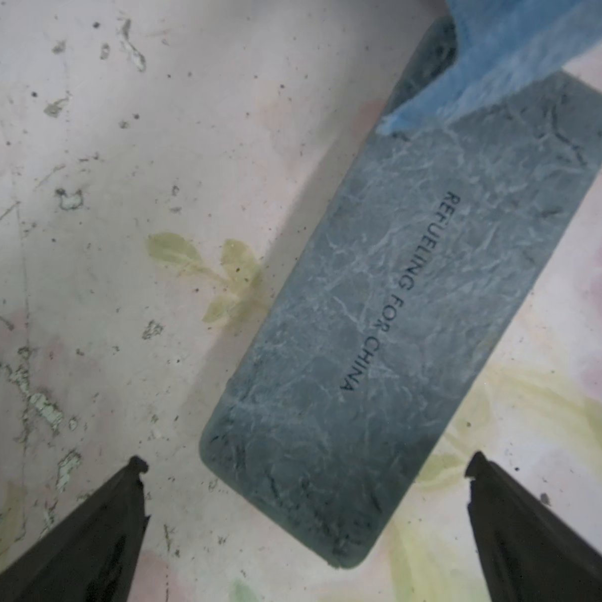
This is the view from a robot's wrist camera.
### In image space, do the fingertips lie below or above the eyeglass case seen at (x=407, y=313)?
below

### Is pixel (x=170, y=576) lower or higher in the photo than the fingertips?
lower

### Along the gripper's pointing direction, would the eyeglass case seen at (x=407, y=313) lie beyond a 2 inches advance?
no

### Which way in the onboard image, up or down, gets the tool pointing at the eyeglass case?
up

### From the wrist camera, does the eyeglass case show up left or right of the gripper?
right

